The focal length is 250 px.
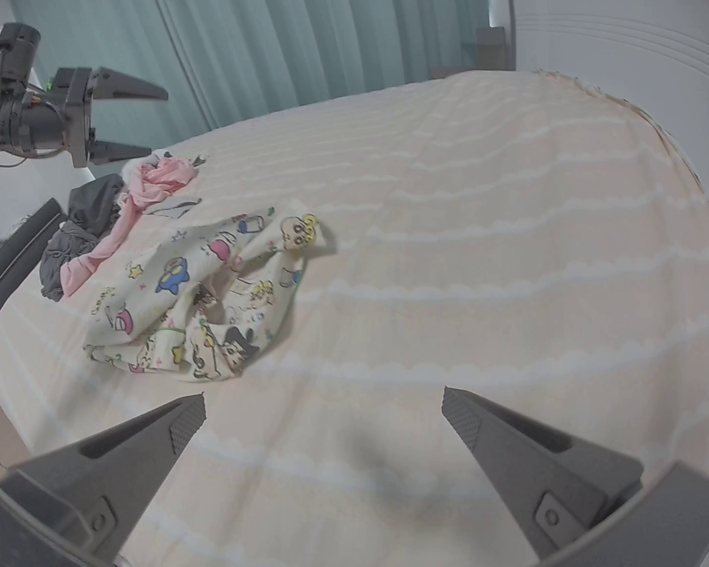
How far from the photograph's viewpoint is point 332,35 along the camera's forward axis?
0.964 m

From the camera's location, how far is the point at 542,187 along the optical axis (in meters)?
0.256

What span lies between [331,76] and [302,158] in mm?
1052

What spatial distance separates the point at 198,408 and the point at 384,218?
0.933ft

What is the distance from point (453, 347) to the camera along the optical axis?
0.197 meters

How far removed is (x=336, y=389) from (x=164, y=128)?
2077 millimetres

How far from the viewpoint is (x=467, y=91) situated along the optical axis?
49.3 centimetres

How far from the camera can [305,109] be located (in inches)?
36.93

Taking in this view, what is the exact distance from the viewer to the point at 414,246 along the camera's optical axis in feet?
0.898

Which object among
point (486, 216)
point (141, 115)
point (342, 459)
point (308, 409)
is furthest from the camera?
point (141, 115)

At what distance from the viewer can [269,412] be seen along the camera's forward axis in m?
0.182

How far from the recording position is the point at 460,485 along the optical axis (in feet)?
0.442

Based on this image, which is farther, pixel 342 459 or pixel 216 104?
pixel 216 104

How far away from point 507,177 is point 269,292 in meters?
0.322

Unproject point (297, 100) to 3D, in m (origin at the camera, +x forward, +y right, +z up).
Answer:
(1.235, -0.303, 1.060)

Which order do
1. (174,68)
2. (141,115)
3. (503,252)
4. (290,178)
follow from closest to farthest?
(503,252) < (290,178) < (174,68) < (141,115)

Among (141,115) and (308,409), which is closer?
(308,409)

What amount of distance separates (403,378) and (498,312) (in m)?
0.098

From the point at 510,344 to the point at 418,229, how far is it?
0.159m

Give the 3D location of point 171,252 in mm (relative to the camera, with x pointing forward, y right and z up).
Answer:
(261, -222, 36)

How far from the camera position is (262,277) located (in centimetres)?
25.0

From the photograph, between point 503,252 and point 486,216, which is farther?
point 486,216

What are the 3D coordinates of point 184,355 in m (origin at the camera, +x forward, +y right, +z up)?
(0.200, -0.155, -0.069)
